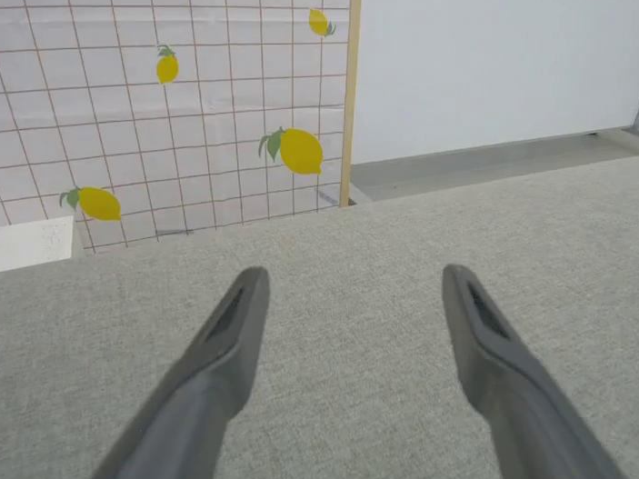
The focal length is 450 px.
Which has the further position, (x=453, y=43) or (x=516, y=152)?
(x=516, y=152)

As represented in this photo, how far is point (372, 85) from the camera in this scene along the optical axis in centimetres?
90.3

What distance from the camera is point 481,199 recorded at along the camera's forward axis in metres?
0.318

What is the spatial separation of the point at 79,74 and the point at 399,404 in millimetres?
582

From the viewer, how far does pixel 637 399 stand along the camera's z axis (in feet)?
0.533

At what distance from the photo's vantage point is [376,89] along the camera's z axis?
35.87 inches

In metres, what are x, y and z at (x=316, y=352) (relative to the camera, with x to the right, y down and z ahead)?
(-0.001, 0.045, 0.179)

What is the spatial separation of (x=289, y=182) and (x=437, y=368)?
607 mm

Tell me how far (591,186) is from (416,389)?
0.285 m

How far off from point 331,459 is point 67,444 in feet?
0.273

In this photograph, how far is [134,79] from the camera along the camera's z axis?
590 millimetres

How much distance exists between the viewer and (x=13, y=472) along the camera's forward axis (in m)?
0.133

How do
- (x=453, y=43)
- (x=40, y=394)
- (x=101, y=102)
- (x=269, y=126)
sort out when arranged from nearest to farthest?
(x=40, y=394) < (x=101, y=102) < (x=269, y=126) < (x=453, y=43)

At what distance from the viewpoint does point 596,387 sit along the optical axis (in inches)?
6.56

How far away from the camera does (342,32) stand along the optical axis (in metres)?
0.660

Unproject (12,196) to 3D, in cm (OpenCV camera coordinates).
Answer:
(-40.7, -5.7, 60.4)

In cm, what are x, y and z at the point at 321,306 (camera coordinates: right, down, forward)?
(0.1, 3.1, 20.4)

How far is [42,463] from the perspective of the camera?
0.445ft

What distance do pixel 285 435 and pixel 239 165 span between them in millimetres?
600

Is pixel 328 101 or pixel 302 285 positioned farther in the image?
pixel 328 101

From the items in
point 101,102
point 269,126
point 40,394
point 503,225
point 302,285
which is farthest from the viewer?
point 269,126

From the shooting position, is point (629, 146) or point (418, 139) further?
point (629, 146)

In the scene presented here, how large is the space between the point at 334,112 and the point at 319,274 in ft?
1.779
